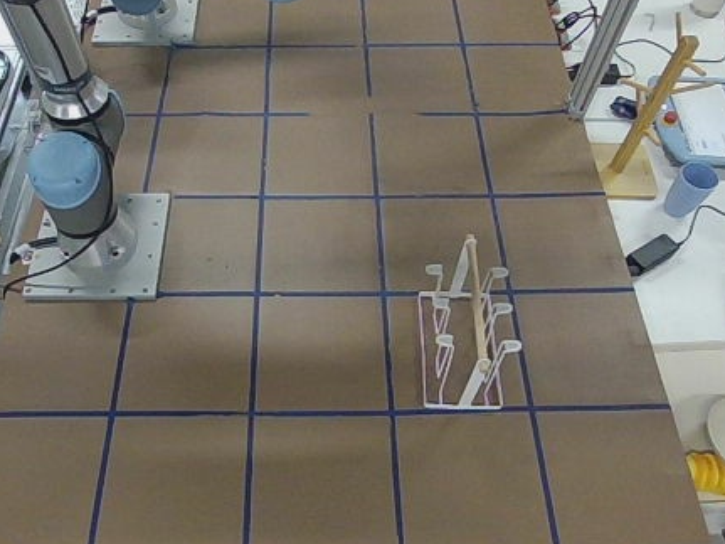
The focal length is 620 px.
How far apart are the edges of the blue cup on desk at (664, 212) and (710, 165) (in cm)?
12.5
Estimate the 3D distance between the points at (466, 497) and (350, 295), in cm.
42.0
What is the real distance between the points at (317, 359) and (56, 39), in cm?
65.9
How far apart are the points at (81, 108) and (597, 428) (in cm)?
103.0
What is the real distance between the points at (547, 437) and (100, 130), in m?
0.931
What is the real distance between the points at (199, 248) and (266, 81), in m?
0.504
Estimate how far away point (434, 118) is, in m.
1.405
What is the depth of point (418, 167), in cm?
134.0
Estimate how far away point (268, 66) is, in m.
1.508
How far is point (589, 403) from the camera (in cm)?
106.6
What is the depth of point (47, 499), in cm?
99.4
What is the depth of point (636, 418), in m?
1.054
